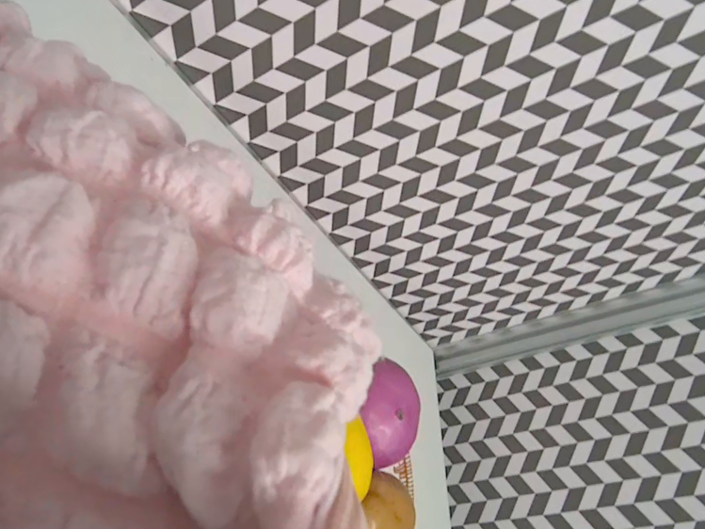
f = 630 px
[request] So which is further, point (238, 23) or point (423, 512)?
[reply] Point (423, 512) is deeper.
[request] What is the distance between the camera and point (86, 71)?
[reply] Point (86, 71) sits about 4.8 inches away.
[request] Checking: how far is point (179, 261) from my camera right now?
[reply] About 4.1 inches.
[request] how about point (240, 244), is it farther than 6 inches from the camera
Write 1 for yes and 0 for no.
[reply] 0
[request] In the actual world, point (423, 512) is how far from point (86, 71)?
[reply] The distance is about 27.1 inches.
